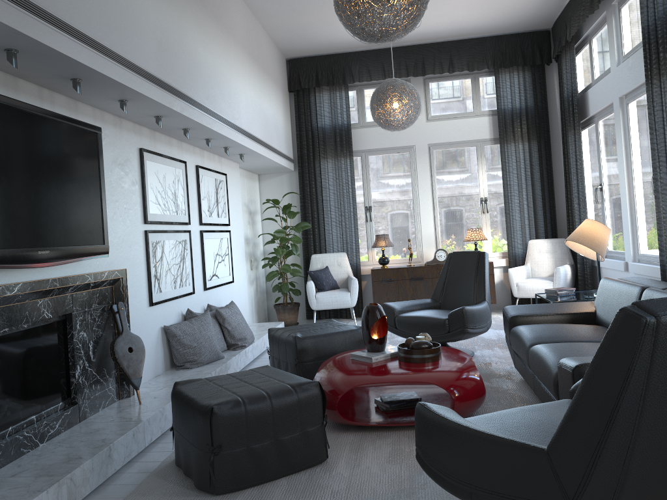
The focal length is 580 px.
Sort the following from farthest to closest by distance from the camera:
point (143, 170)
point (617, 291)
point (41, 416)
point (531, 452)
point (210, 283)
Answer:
point (210, 283) → point (143, 170) → point (617, 291) → point (41, 416) → point (531, 452)

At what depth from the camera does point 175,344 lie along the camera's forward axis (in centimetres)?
412

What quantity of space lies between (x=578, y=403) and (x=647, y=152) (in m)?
4.02

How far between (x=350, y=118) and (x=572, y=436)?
618 centimetres

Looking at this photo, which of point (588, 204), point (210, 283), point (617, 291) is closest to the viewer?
point (617, 291)

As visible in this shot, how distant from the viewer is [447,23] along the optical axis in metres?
6.45

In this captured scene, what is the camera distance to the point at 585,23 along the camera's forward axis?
5.93 metres

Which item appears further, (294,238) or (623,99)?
(294,238)

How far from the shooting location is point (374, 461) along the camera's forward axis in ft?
8.48

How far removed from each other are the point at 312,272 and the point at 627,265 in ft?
10.7

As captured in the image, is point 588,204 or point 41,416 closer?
point 41,416

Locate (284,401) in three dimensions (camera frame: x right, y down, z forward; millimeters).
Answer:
(-211, 758, 2506)

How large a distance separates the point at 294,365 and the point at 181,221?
1.51 meters

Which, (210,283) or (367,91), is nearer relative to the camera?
(210,283)

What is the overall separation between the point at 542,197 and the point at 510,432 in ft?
17.9

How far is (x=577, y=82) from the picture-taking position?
6.09 meters

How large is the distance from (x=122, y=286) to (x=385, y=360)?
1619 mm

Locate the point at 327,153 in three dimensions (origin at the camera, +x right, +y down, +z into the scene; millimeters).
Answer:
(-69, -916, 7184)

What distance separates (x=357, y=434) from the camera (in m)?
2.96

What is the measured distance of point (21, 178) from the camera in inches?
101

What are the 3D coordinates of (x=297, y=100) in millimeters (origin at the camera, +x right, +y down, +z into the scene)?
(-456, -1595, 7287)

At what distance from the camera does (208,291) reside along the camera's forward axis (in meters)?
5.07

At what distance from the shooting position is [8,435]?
2.53 m
